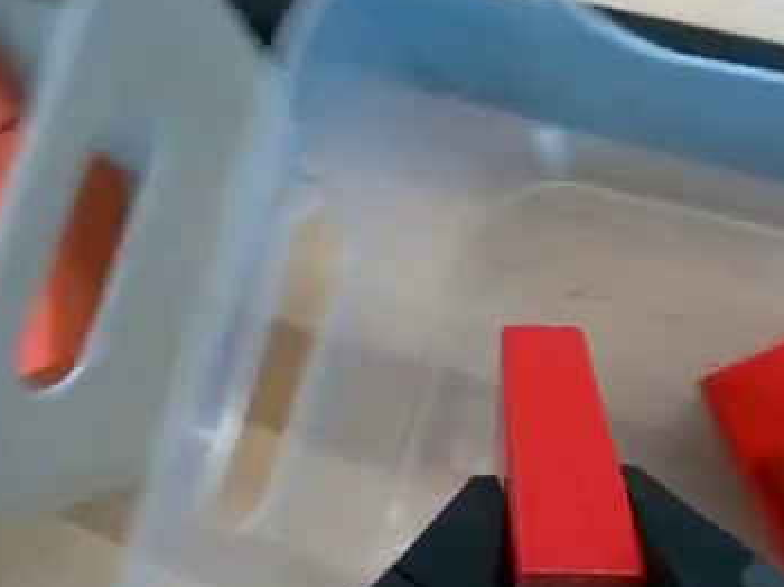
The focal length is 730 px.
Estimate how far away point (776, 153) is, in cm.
14.7
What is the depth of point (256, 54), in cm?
17.1
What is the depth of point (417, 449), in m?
0.18
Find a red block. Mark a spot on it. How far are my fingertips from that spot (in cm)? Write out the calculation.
Where the fingertips would meet: pixel (550, 503), depth ≈ 10.9 cm
Red block: pixel (552, 458), depth ≈ 9.5 cm
Forward = object depth − fingertip depth = 9.5 − 10.9 = -1.4 cm
Right of the fingertips ≈ -0.1 cm
Down from the fingertips ≈ -0.8 cm
Straight-line distance = √(forward² + right² + down²) = √((-1.4)² + (-0.1)² + (-0.8)²) = 1.6 cm
